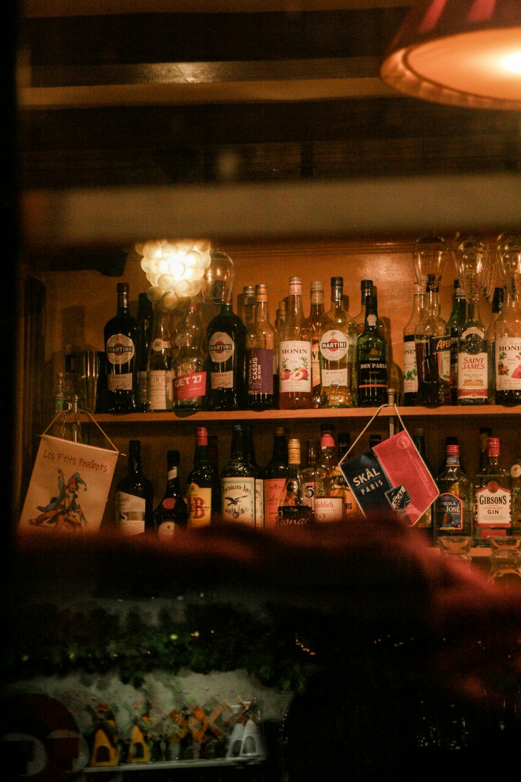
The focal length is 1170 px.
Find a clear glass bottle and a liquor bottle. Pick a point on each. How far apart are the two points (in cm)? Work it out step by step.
Clear glass bottle: pixel (337, 352), depth ≈ 285.2 cm
Liquor bottle: pixel (121, 357), depth ≈ 281.8 cm
Gap across the image ≈ 52.4 cm
Depth gap = 285.2 - 281.8 = 3.4 cm
Straight-line distance = √(gap across the image² + depth gap²) = √(52.4² + 3.4²) = 52.5 cm
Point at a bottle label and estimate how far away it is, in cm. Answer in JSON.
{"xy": [409, 365], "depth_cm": 283.2}
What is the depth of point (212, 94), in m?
1.549
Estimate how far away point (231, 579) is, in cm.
153.2
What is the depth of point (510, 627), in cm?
153.2
